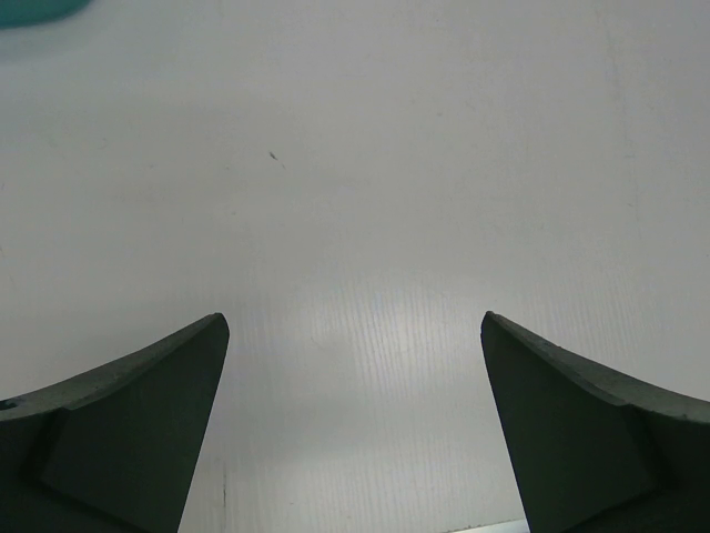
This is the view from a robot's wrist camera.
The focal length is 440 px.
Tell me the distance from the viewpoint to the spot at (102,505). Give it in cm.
Approx. 7.9 centimeters
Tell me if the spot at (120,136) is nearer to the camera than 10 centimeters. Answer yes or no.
No
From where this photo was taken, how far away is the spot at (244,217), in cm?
Approx. 30.0 centimeters
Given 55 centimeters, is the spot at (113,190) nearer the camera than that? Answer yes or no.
Yes
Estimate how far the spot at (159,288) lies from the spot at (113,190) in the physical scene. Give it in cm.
Approx. 7.3 centimeters
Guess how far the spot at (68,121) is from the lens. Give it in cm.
Approx. 29.0 centimeters
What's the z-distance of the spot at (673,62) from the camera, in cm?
Approx. 38.7 centimeters
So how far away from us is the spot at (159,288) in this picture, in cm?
Approx. 28.4 centimeters
